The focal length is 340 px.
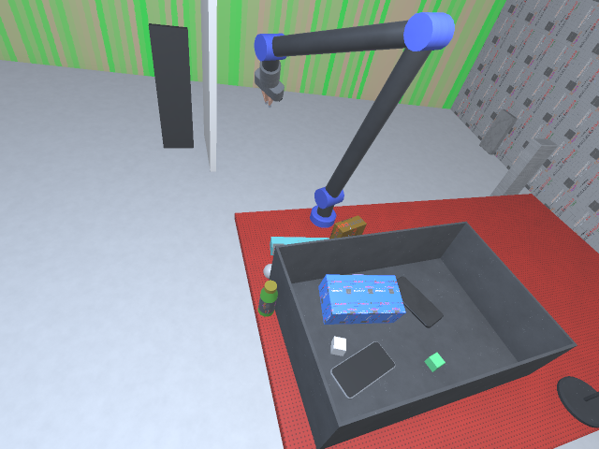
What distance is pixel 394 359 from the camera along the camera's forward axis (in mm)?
833

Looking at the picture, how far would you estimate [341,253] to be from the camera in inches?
35.87

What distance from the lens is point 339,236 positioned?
2.939 feet

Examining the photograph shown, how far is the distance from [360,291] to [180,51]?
2044 millimetres

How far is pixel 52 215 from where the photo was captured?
1.939m

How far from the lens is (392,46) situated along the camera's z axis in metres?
0.701

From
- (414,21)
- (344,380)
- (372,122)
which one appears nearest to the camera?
(414,21)

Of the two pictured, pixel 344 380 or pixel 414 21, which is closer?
pixel 414 21

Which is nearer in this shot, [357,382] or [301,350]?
[301,350]

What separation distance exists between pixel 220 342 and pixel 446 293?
1.058 m

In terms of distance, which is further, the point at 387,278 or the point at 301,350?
the point at 387,278

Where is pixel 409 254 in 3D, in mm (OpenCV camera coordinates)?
(340, 94, 1036)

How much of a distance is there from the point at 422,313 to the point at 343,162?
478 millimetres

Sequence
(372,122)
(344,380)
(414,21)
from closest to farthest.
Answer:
(414,21) < (344,380) < (372,122)

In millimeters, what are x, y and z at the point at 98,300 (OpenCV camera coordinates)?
(-974, 370, 1625)

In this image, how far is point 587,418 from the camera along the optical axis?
0.797 metres

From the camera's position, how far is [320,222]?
1106 millimetres

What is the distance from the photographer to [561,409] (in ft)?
2.694

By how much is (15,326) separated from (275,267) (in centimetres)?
140.0

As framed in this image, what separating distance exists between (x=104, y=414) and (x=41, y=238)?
1052 millimetres

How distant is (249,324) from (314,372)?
1101mm

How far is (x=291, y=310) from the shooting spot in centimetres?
73.5

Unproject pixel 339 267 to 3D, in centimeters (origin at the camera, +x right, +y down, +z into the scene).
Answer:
(11.4, 12.5, 96.1)
